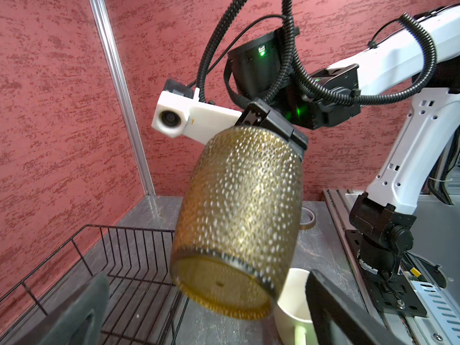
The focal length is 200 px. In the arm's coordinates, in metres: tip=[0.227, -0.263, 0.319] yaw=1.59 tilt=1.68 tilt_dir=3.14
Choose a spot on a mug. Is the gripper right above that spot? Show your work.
Mug: pixel (290, 322)
Spot straight below the gripper: (206, 280)
Gap right in the image ≈ 0.082 m
Gap up in the image ≈ 0.117 m (measured in the arm's xy plane; from this camera angle, the point appears below the landing spot)
Image right, in the arm's axes = (cos(yaw), sin(yaw)) = (cos(1.59), sin(1.59)) = (-0.019, 1.000)
Image up, in the arm's axes = (-sin(yaw), cos(yaw)) = (-1.000, -0.019)
Move = gap right * image right + gap up * image up = 0.082 * (-0.019, 1.000) + 0.117 * (-1.000, -0.019) = (-0.119, 0.080) m
Target = tip + move = (0.227, -0.263) + (-0.119, 0.080) = (0.108, -0.183) m
Length of the move = sqrt((-0.119)^2 + 0.080^2) = 0.143 m
Lined up (within 0.02 m)? 0.143 >= 0.02, so no
